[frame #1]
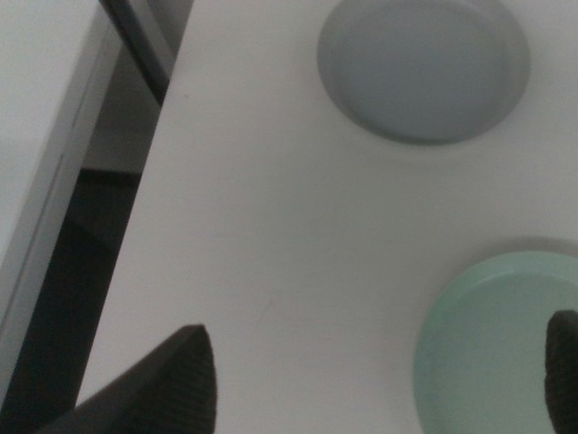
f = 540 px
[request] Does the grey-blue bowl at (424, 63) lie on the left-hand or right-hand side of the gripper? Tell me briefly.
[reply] The grey-blue bowl at (424, 63) lies to the gripper's right.
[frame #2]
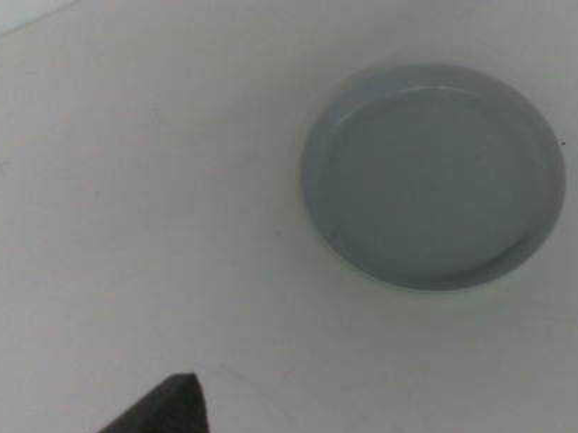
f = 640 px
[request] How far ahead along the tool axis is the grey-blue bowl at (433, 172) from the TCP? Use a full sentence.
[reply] Measured along the approach axis, the fingertips are short of the grey-blue bowl at (433, 172) by 0.370 meters.
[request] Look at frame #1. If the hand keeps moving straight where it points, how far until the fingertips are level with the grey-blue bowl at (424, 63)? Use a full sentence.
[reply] The grey-blue bowl at (424, 63) lies ahead of the gripper tips, along the gripper axis, by 0.422 meters.
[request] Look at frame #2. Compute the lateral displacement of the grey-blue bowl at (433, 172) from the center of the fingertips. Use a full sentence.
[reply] Lining my fingers up with the grey-blue bowl at (433, 172) takes a sideways move of 0.033 meters to the right.
